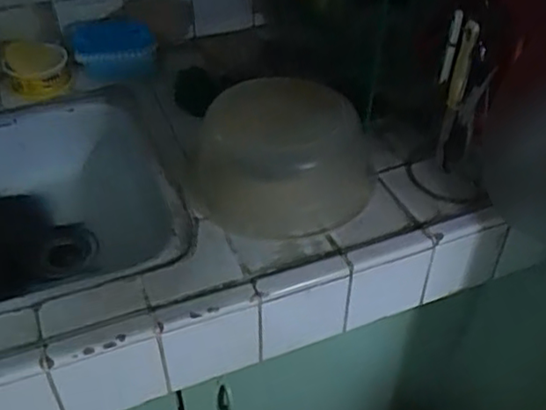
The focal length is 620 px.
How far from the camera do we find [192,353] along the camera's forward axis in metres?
0.672

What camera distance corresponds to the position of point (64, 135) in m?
0.969

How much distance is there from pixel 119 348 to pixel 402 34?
1.725ft

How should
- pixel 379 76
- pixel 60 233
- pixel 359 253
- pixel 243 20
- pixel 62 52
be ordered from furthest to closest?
pixel 243 20 > pixel 62 52 > pixel 60 233 > pixel 379 76 > pixel 359 253

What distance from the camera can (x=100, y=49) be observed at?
0.993 metres

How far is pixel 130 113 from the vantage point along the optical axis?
3.076 feet

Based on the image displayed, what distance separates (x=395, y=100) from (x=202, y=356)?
42.2 centimetres

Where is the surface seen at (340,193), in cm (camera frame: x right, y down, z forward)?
(8.0, -1.4, 73.6)

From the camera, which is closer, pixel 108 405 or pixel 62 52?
pixel 108 405

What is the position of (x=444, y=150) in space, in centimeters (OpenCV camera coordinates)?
(20.3, -6.4, 73.5)

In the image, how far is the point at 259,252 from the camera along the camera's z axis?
2.334ft

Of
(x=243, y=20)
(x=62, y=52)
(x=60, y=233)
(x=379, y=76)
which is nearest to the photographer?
(x=379, y=76)

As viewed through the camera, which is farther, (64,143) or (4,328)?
(64,143)

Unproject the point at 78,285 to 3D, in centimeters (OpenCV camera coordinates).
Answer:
(-21.7, 9.0, 69.0)

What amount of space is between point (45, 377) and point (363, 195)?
1.377 ft

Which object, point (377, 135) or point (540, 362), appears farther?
point (540, 362)

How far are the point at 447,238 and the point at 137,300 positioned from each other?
361 mm

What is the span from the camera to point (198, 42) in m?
1.097

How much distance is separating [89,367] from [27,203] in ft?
1.453

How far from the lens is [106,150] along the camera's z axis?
945mm

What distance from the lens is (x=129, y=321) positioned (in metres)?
0.638

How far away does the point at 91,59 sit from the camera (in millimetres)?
1007

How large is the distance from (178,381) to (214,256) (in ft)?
0.476
